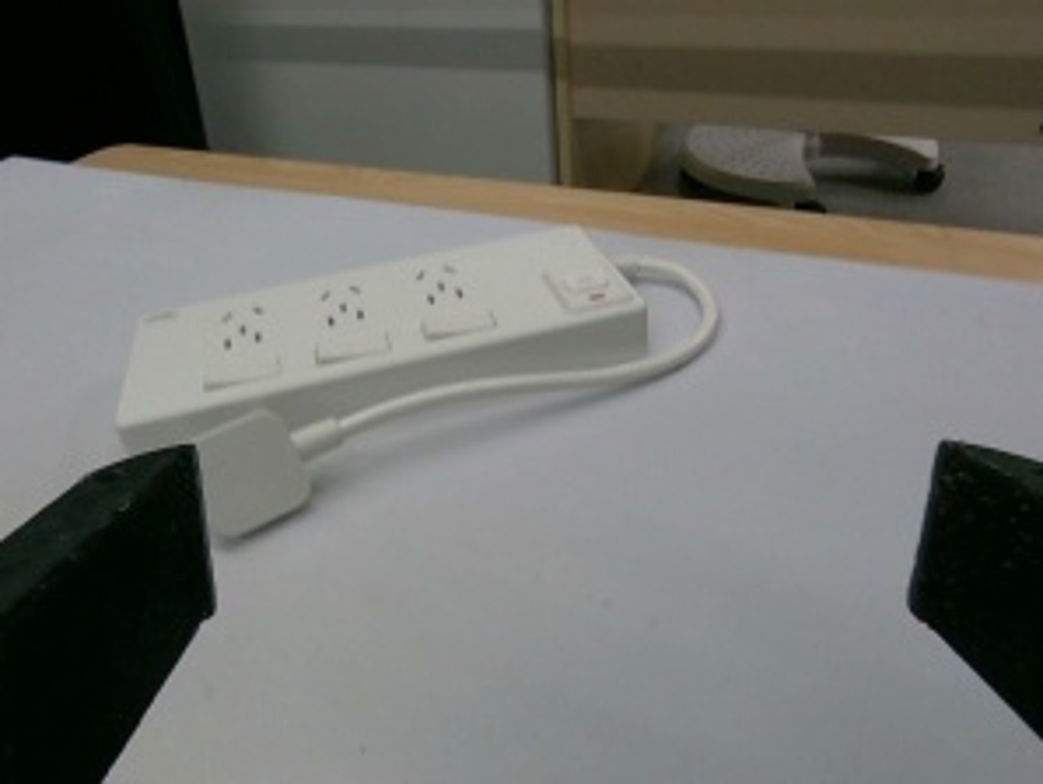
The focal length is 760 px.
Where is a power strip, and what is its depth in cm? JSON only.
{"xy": [309, 348], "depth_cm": 30.9}
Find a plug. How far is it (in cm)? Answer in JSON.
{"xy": [253, 474], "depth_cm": 25.5}
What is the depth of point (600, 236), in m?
0.41
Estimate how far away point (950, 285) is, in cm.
34.5
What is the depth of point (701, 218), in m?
0.47
